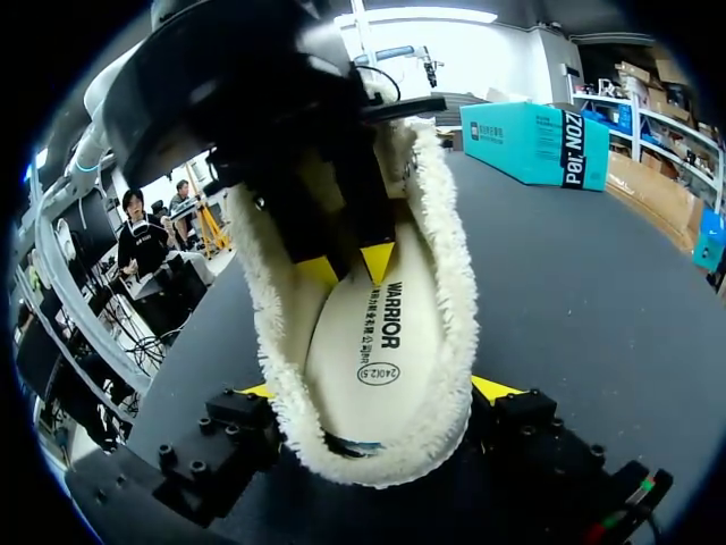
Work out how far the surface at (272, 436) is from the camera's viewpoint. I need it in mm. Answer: Around 68 mm
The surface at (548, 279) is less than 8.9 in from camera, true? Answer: Yes
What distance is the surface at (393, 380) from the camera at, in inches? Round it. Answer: Around 3 in
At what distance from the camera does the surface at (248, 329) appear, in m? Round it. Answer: Around 0.16 m
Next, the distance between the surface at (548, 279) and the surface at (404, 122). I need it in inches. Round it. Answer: Around 6 in
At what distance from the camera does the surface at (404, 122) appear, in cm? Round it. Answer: Around 9 cm
